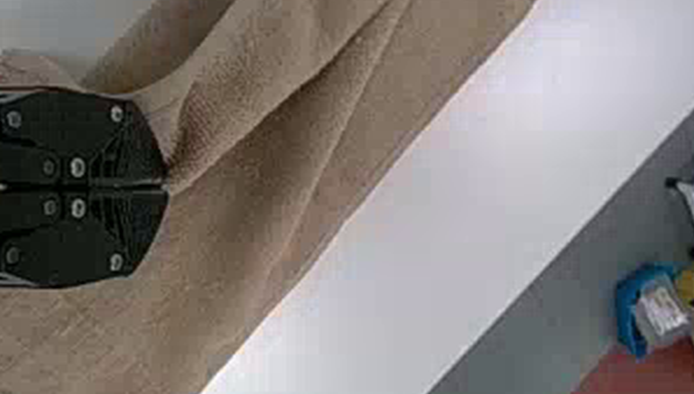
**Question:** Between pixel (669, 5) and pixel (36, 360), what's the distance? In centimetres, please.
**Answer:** Roughly 51 cm.

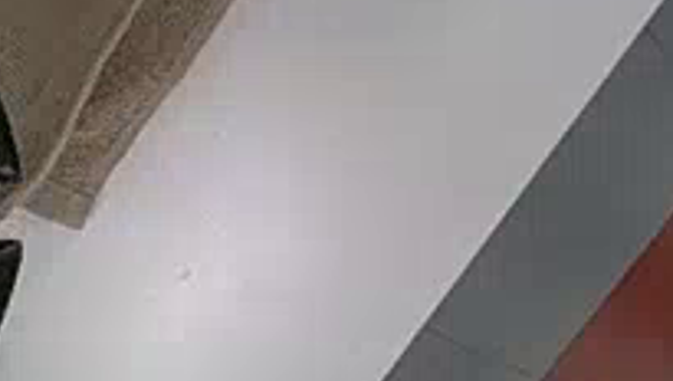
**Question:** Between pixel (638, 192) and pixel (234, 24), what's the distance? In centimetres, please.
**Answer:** Roughly 178 cm.

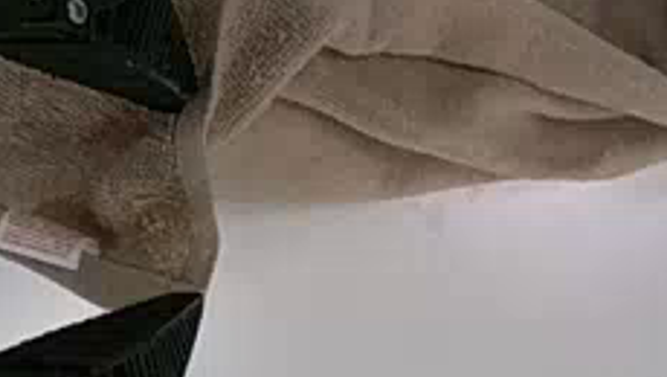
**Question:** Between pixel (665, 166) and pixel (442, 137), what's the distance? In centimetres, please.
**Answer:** Roughly 24 cm.

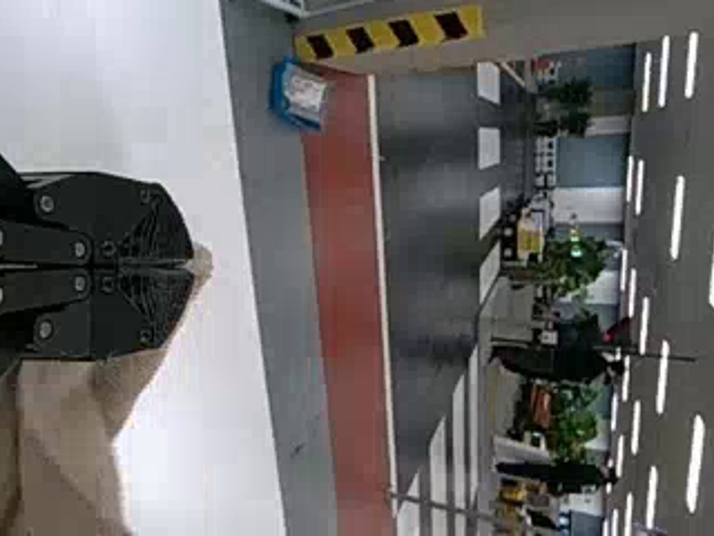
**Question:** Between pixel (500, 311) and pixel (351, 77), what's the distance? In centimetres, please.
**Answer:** Roughly 604 cm.

